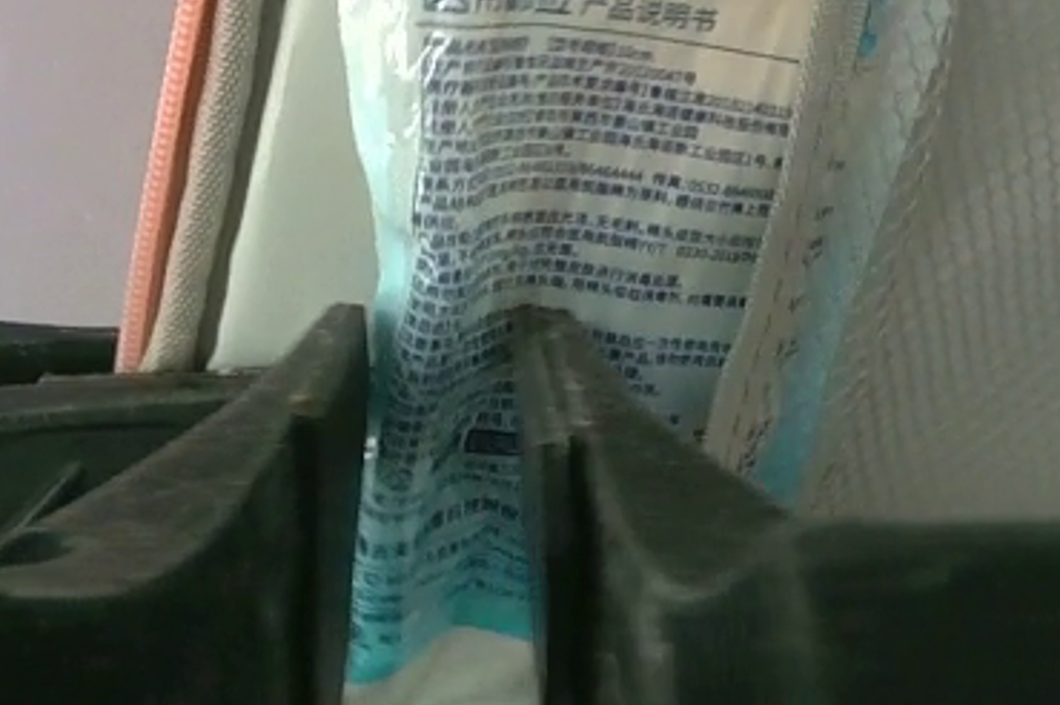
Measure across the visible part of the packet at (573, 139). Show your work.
True span ≈ 5.6 cm
Opposite edges: (356, 126), (779, 153)
Span in the image = sqrt((779 - 356)^2 + (153 - 126)^2) = 424 px
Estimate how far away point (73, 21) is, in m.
0.568
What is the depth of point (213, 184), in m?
0.153
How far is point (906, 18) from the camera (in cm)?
15.3
